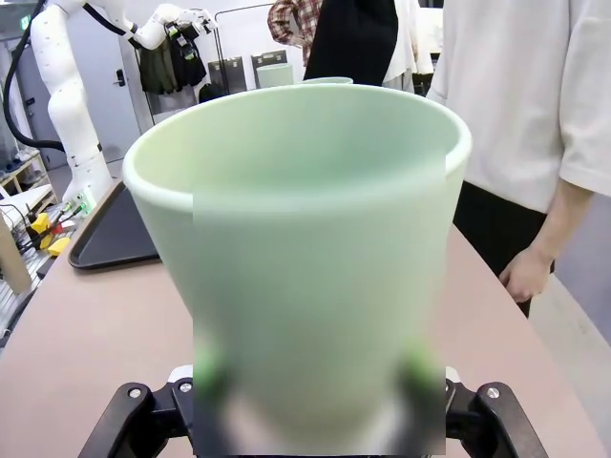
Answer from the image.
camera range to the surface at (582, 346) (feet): 3
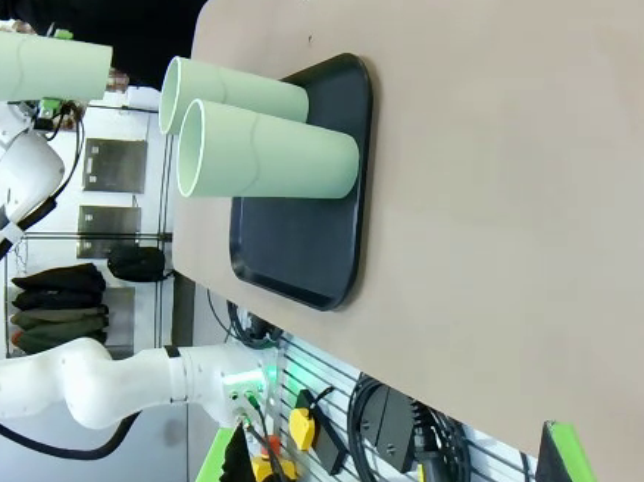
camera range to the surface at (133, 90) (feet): 13
